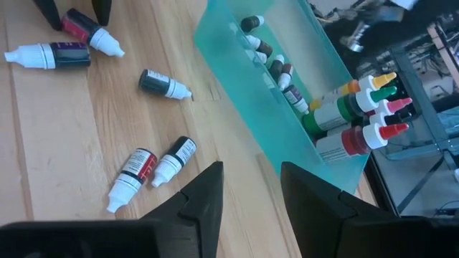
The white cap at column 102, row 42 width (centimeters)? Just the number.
1.5
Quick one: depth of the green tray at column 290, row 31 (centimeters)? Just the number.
37.8
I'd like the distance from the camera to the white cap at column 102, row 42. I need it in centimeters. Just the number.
19.3
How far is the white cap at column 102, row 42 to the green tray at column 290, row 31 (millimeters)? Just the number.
290
